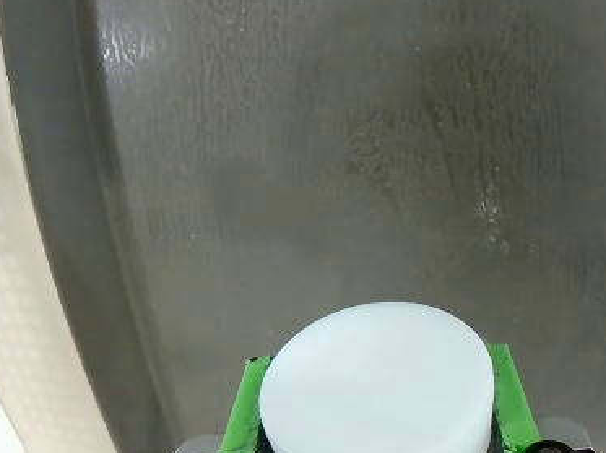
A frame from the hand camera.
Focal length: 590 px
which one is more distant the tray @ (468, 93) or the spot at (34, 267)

spot at (34, 267)

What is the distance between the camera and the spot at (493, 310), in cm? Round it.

21

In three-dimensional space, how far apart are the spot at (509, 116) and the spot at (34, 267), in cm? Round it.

22

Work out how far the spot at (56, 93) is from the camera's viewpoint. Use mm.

205

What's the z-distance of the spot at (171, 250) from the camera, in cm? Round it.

24

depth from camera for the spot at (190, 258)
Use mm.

236

